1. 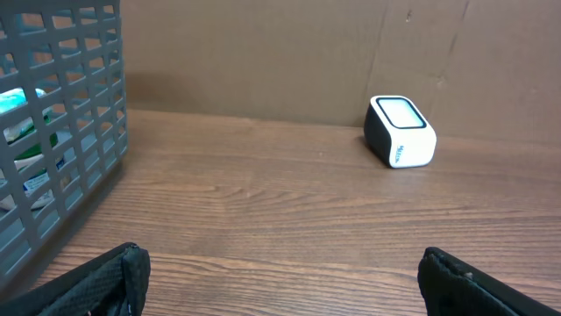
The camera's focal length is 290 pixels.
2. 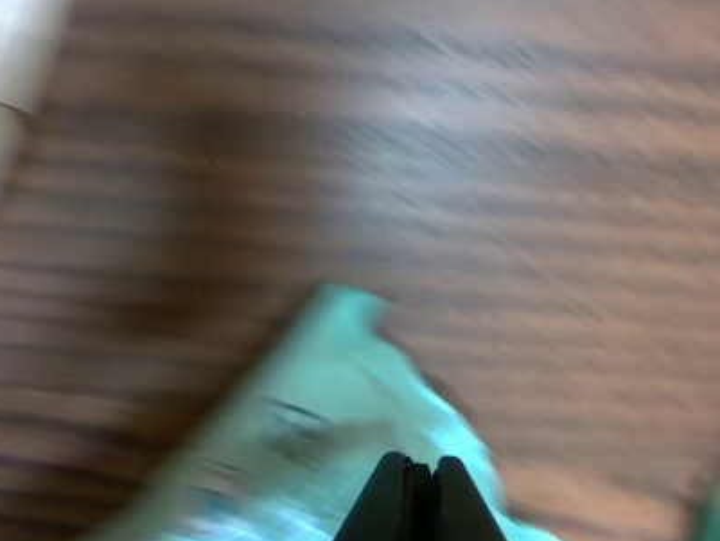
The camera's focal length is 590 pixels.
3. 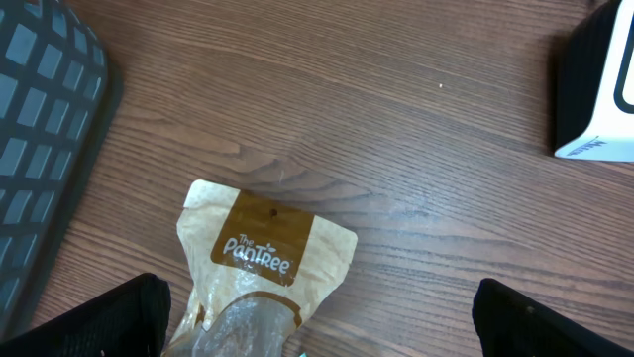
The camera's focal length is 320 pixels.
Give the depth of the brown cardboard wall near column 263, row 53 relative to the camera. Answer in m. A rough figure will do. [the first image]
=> About 0.57 m.
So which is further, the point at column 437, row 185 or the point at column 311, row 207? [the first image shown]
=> the point at column 437, row 185
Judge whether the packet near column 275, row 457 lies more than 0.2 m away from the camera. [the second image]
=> No.
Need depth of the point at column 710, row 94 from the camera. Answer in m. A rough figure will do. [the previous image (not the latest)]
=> I'd say 0.12 m.
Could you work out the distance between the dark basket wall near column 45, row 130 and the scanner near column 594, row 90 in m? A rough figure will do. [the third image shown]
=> Around 0.41 m.
